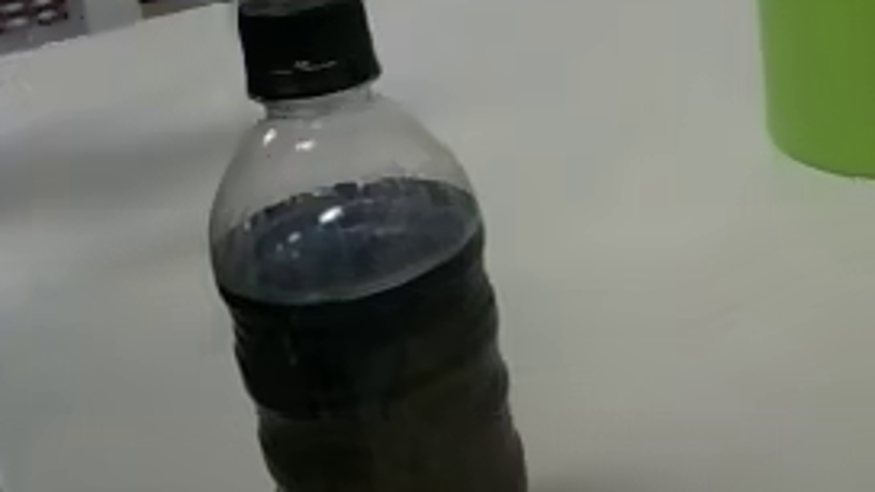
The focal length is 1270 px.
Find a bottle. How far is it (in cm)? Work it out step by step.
Pixel: (358, 297)
Edges: (237, 347), (493, 302)
Apparent span = √((493 - 237)² + (347 - 302)²) = 260 px
Physical span ≈ 6.4 cm
Depth = focal length × physical span / apparent span = 1270 × 6.4 / 260 = 31.3 cm
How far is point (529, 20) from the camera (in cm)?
88.1
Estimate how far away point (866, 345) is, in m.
0.470
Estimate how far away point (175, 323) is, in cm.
54.3
